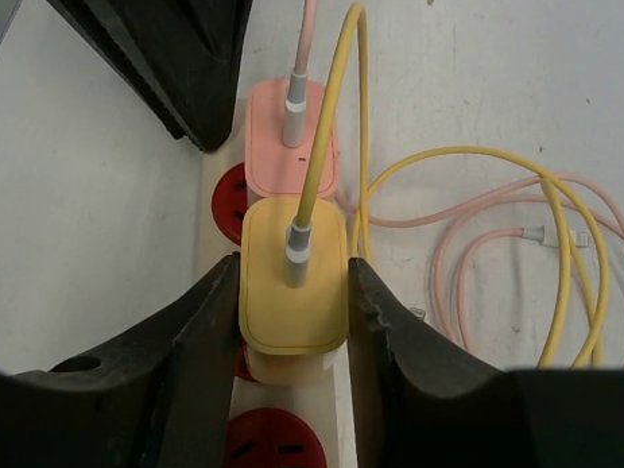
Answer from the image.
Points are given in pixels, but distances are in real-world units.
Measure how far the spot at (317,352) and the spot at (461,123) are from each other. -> 17 centimeters
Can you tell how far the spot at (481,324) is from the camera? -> 22 centimeters
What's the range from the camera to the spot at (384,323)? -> 10 centimeters
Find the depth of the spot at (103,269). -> 21 centimeters
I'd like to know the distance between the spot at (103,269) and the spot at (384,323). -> 15 centimeters
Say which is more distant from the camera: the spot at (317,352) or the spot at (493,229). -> The spot at (493,229)
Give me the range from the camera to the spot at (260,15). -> 27 centimeters
